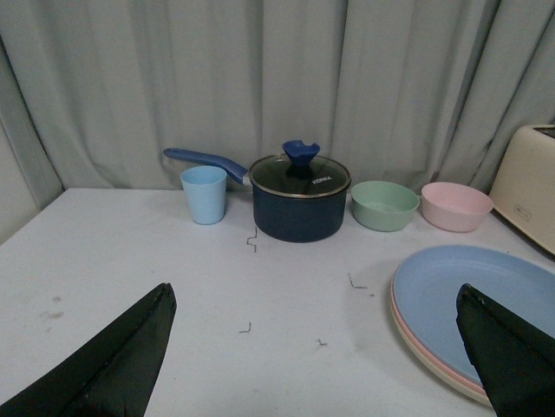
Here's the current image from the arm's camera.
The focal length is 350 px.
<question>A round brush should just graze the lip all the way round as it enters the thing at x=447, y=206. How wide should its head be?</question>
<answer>roughly 0.107 metres</answer>
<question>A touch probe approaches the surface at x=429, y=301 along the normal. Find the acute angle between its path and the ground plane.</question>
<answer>roughly 87 degrees</answer>
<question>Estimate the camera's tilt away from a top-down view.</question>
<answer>roughly 60 degrees</answer>
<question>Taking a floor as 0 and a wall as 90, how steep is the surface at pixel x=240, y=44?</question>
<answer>roughly 87 degrees</answer>
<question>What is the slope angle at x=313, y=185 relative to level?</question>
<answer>roughly 7 degrees</answer>
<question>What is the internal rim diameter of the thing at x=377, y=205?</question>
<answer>roughly 0.108 metres</answer>
